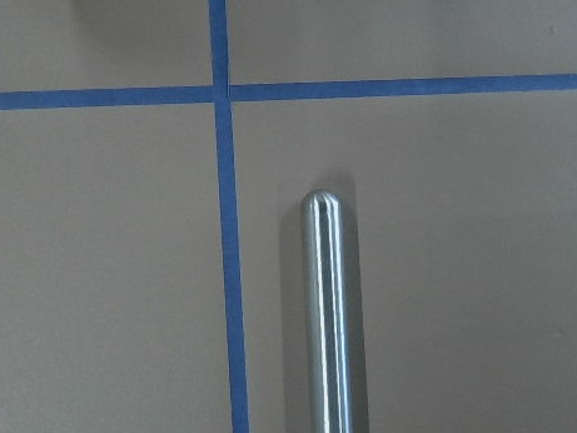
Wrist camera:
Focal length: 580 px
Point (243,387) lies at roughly 354 millimetres from the camera.
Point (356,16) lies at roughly 340 millimetres from the camera.
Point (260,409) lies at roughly 357 millimetres from the camera.
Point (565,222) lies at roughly 364 millimetres from the camera.
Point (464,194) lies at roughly 357 millimetres from the camera.
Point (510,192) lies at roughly 359 millimetres from the camera.
